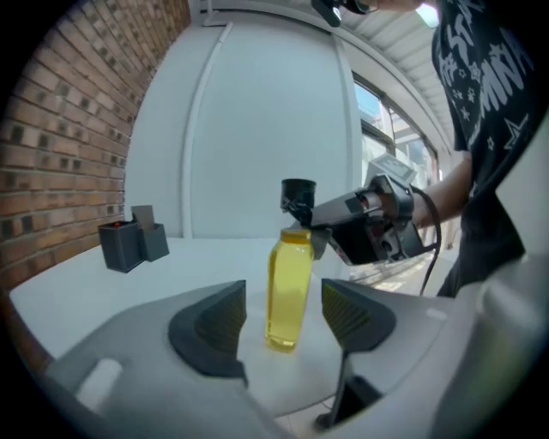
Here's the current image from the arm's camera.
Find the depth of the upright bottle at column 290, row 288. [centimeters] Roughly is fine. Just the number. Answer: 11
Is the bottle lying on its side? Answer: No
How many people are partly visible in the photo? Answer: One
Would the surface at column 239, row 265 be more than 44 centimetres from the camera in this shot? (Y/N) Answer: N.
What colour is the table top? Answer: White
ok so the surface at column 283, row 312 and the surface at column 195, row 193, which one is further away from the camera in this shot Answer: surface at column 195, row 193
